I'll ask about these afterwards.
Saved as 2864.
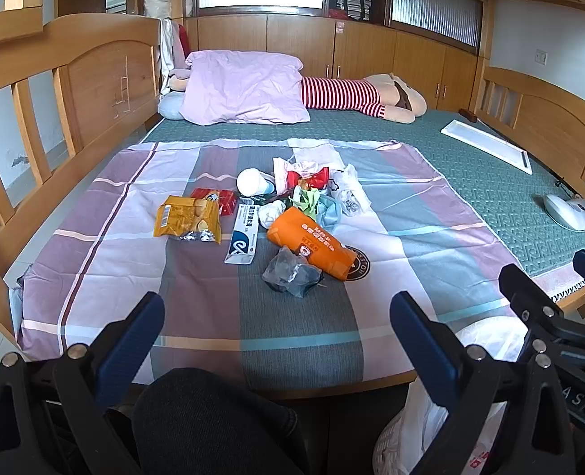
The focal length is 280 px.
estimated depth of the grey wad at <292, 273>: 37 cm
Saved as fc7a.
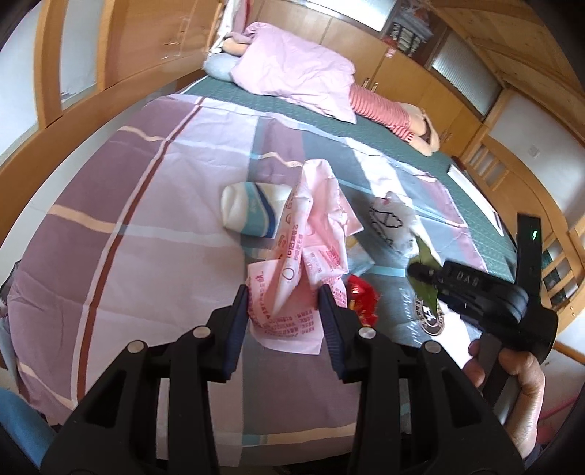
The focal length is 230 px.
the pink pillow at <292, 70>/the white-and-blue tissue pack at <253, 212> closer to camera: the white-and-blue tissue pack
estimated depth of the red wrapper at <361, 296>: 23 cm
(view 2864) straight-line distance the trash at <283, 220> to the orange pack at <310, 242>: 5 cm
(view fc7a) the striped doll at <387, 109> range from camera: 89 cm
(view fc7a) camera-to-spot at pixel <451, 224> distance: 52 cm
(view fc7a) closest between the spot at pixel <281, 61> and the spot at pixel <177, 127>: the spot at pixel <177, 127>
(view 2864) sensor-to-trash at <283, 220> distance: 43 cm
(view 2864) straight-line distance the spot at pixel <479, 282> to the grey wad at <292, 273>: 34 cm
